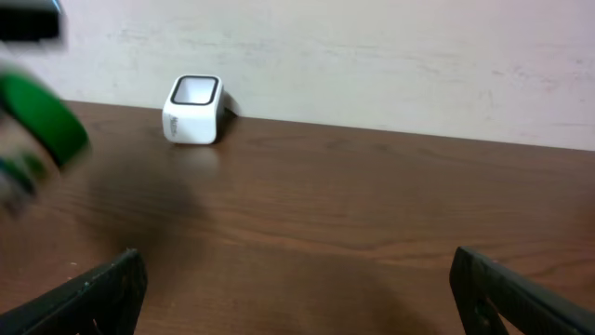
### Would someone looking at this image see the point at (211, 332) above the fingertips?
No

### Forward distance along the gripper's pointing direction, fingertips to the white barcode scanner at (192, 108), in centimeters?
40.5 centimeters

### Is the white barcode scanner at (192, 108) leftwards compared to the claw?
Yes

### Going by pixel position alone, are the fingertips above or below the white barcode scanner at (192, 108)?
Below

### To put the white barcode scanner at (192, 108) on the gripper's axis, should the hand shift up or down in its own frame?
Down

